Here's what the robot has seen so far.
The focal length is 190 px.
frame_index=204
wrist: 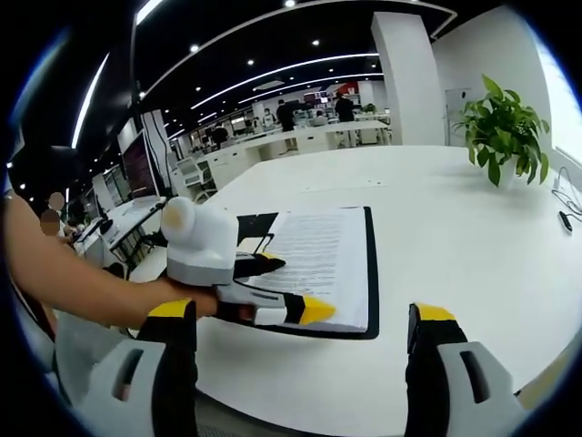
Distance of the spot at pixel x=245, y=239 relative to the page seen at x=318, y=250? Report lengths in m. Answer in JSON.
{"value_m": 0.190}
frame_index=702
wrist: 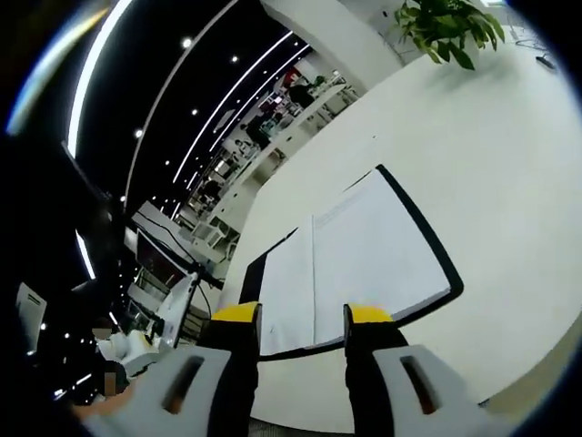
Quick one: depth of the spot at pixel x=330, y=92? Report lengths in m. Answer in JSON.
{"value_m": 2.249}
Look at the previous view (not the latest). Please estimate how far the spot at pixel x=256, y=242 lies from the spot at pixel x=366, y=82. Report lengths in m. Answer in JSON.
{"value_m": 7.171}
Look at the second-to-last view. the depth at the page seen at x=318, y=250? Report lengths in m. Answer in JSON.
{"value_m": 0.335}
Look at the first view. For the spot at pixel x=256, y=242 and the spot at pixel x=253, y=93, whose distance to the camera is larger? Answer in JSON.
{"value": "spot at pixel x=253, y=93"}
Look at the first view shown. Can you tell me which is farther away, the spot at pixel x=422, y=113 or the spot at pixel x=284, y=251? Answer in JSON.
{"value": "spot at pixel x=422, y=113"}
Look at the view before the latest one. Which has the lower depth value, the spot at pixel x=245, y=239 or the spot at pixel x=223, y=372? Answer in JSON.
{"value": "spot at pixel x=223, y=372"}
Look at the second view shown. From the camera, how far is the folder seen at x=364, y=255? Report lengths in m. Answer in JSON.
{"value_m": 0.268}
